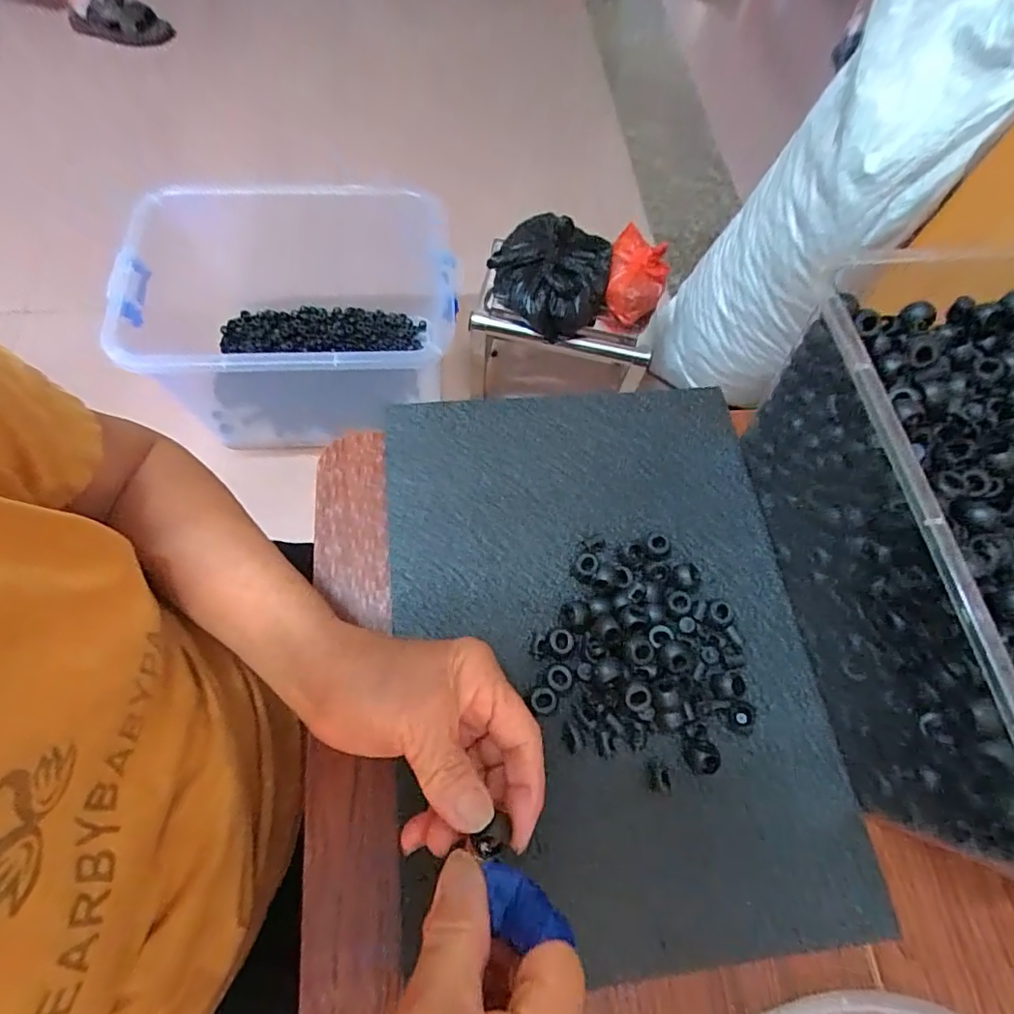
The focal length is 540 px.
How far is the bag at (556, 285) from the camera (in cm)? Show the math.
Edges: (506, 236), (602, 310)
Physical size ≈ 18.9 cm
Size in the image = sqrt((602 - 506)^2 + (310 - 236)^2) = 121 px
Depth = focal length * physical size / size in the image = 540 * 18.9 / 121 = 84.3 cm
